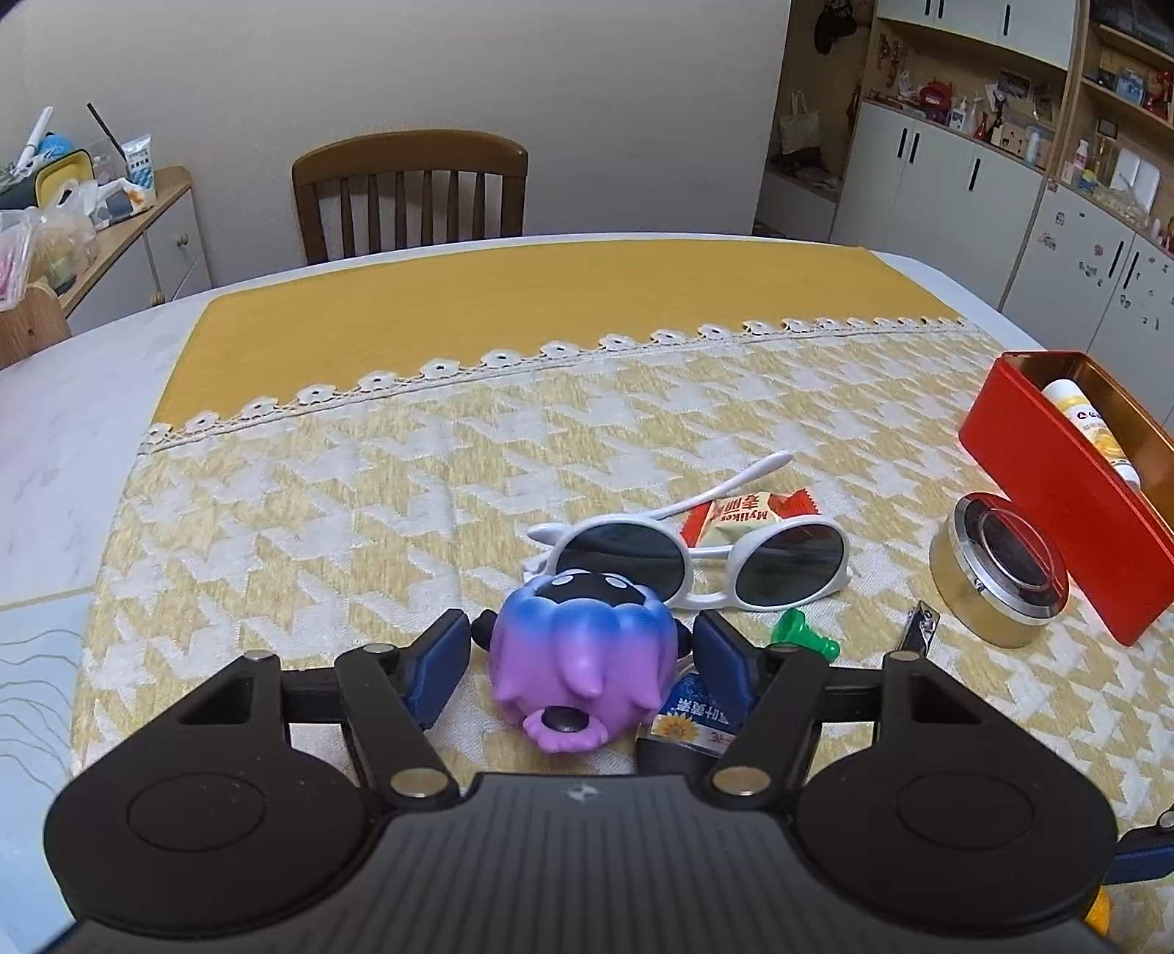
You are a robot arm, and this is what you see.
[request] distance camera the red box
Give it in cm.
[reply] 23.5
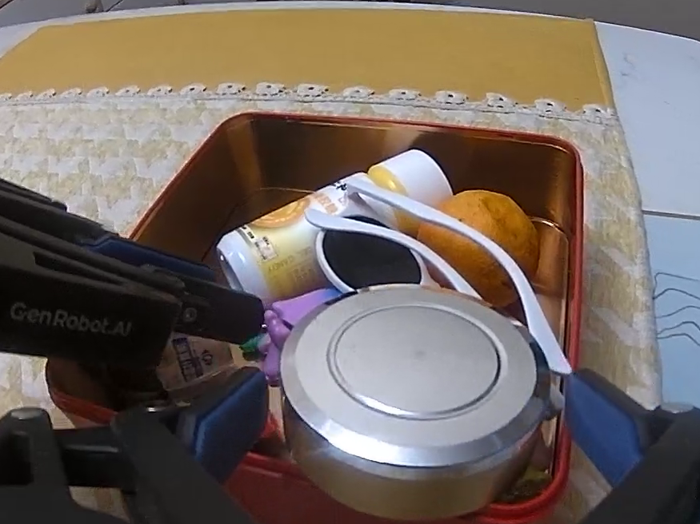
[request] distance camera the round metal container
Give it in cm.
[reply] 14.6
